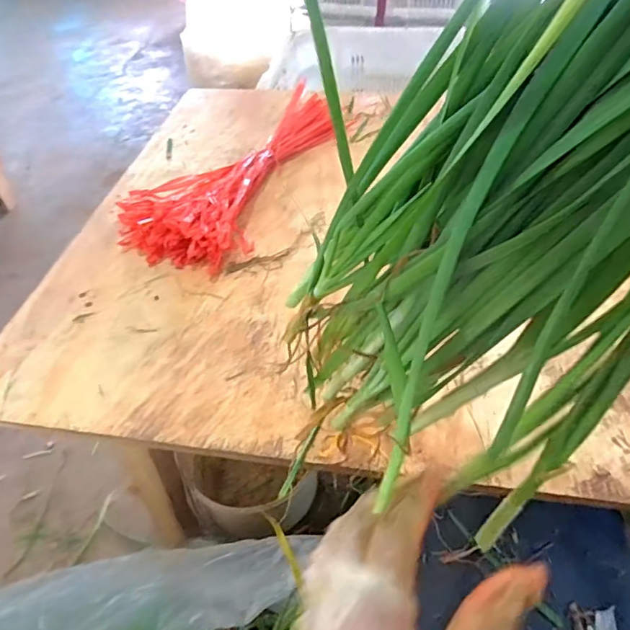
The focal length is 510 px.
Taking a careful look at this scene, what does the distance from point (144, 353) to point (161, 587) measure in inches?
7.44

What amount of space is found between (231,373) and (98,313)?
0.153 metres

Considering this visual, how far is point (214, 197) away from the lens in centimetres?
53.7

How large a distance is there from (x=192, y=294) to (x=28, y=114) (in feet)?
5.288

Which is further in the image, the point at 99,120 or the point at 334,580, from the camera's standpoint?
the point at 99,120

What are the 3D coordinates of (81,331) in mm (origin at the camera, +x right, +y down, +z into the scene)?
(-212, 15, 466)

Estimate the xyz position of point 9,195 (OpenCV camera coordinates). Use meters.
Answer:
(-0.889, -0.347, 1.492)

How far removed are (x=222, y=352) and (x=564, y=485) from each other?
0.914 feet

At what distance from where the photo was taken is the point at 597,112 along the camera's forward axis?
0.549 feet

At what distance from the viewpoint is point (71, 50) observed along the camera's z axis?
7.750 ft

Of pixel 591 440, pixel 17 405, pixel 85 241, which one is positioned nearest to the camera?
pixel 591 440

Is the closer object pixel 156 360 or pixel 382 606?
pixel 382 606

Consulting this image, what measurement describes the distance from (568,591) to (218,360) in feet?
1.029

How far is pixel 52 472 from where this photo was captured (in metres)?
0.900

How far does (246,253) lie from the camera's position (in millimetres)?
525

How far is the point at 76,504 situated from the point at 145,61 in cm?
187.5

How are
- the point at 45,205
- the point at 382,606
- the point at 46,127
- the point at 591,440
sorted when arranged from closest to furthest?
1. the point at 382,606
2. the point at 591,440
3. the point at 45,205
4. the point at 46,127

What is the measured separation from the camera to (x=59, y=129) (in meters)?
1.756

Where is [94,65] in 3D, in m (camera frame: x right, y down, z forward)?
(-0.943, -1.070, 2.195)

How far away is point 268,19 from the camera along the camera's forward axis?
166.3cm

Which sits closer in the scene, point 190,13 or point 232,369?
point 232,369

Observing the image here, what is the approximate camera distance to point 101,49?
227.4 cm

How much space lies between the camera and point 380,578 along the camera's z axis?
18.4 centimetres
